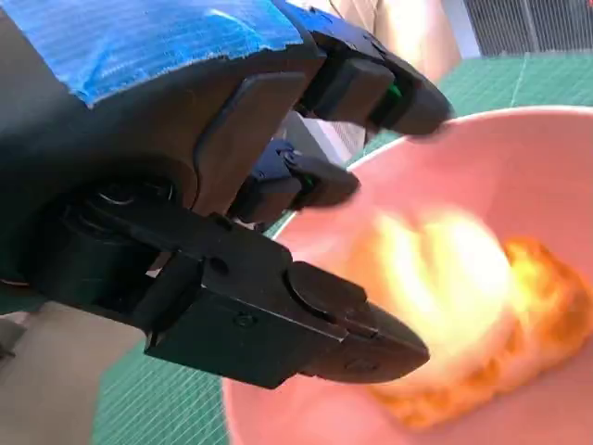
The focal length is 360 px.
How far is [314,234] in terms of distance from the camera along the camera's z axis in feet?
0.73

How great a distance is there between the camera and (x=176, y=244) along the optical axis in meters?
0.07

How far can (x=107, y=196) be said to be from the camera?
0.07m

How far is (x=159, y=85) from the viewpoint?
0.212 ft

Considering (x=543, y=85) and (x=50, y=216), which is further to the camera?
(x=543, y=85)

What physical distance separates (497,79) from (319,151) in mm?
1255

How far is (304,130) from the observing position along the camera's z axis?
152.3cm

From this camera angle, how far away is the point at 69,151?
0.06 meters

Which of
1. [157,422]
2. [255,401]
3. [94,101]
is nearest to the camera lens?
[94,101]

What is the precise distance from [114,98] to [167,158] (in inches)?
0.67

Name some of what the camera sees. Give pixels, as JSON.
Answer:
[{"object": "pale bun", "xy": [445, 269]}]

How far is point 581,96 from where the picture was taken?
29.4 centimetres

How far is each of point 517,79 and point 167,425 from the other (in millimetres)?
463

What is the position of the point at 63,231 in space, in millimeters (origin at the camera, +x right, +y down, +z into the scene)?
(-42, 1, 65)

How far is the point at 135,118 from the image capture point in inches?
2.56

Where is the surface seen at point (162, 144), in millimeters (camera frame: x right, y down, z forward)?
(-27, -16, 73)

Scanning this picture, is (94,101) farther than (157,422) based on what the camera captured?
No

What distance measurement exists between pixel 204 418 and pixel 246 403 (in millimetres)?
163
